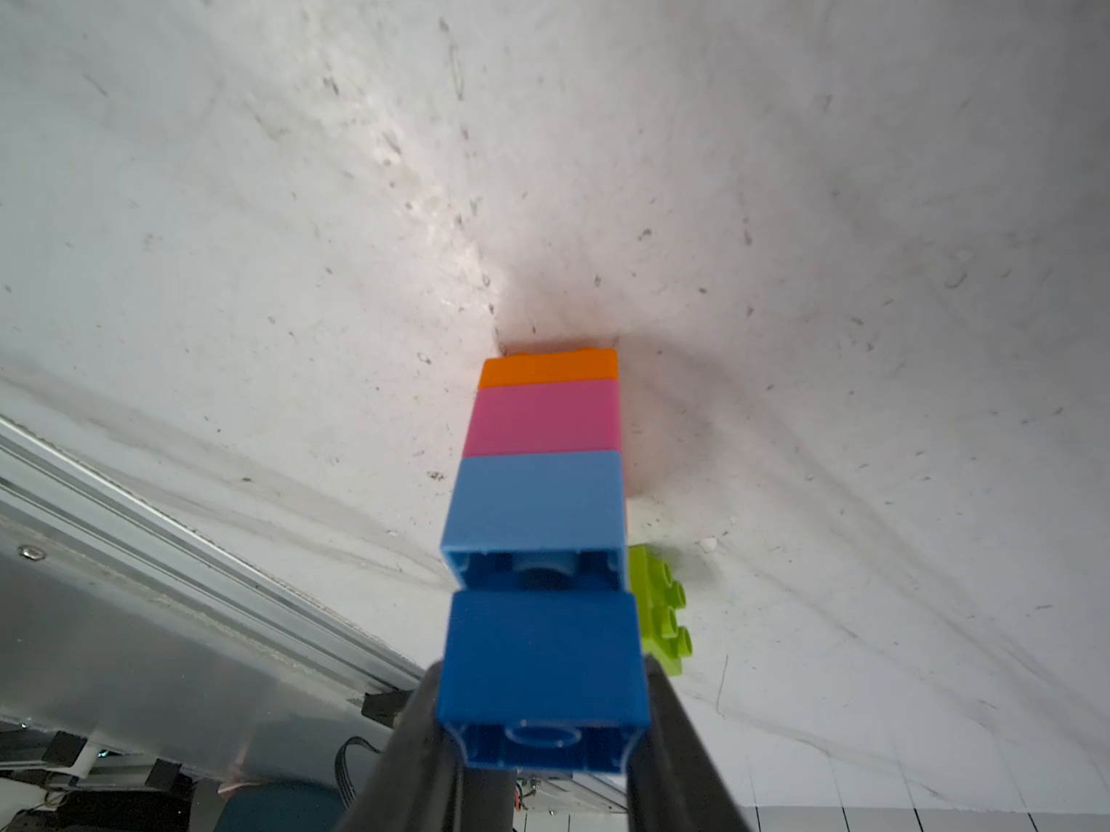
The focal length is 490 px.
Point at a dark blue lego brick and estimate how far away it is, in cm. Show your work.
Location: (541, 700)
Edge pixels: (441, 679), (645, 682)
Apparent span = √((645 − 441)² + (682 − 679)²) = 204 px
Physical span ≈ 3.1 cm
Depth = focal length × physical span ÷ apparent span = 490 × 3.1 ÷ 204 = 7.4 cm
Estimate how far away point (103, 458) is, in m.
0.167
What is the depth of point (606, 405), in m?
0.102
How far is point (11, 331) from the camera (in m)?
0.135
